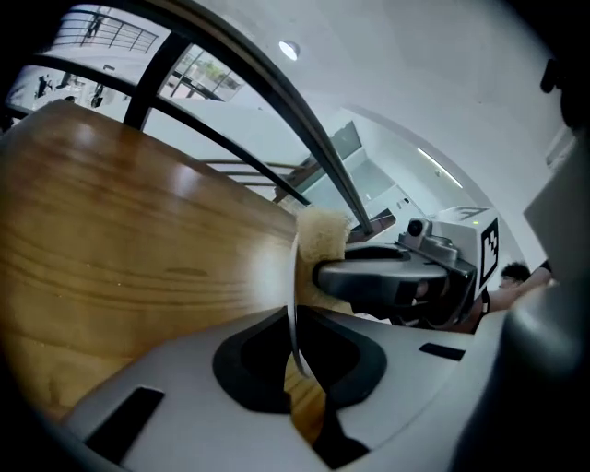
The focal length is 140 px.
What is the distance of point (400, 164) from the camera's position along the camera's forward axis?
9.290 feet

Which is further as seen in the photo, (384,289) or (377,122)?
(377,122)

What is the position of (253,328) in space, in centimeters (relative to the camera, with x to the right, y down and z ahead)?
(-2.3, 5.1, 6.8)

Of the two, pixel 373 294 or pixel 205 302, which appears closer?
pixel 373 294

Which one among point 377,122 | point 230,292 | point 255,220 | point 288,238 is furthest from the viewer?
point 377,122

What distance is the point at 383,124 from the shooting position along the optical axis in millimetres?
1576

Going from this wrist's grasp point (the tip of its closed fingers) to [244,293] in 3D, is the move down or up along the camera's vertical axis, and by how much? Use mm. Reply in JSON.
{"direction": "down", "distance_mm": 40}

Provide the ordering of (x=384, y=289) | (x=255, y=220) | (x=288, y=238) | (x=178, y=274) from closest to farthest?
(x=384, y=289) → (x=178, y=274) → (x=255, y=220) → (x=288, y=238)

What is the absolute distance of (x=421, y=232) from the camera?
12.1 cm

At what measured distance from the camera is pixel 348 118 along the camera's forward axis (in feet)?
8.300

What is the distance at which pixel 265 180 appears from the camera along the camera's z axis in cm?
214.8

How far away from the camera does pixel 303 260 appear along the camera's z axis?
0.104 m

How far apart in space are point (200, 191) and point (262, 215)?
172mm

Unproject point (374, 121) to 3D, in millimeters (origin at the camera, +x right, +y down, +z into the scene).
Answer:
(1319, -1894, 1701)

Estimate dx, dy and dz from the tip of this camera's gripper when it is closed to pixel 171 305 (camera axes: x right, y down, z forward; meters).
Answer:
(-0.149, 0.026, 0.010)

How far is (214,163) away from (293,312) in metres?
2.118

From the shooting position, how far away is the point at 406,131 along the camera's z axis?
125.7cm

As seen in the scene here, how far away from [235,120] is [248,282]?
74.05 inches

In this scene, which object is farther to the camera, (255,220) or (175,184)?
(255,220)

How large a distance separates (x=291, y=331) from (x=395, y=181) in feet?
13.412

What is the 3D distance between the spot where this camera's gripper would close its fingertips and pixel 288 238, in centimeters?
32.4

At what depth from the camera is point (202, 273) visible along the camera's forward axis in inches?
6.85

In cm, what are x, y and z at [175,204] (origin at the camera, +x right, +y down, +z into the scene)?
(-19.4, -5.4, 18.6)

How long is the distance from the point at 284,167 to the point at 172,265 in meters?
2.249

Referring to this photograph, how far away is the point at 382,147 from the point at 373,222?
3.354m

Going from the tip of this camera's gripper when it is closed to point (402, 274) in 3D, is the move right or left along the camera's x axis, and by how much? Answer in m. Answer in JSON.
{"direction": "right", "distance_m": 0.065}

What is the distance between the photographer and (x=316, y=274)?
101 mm
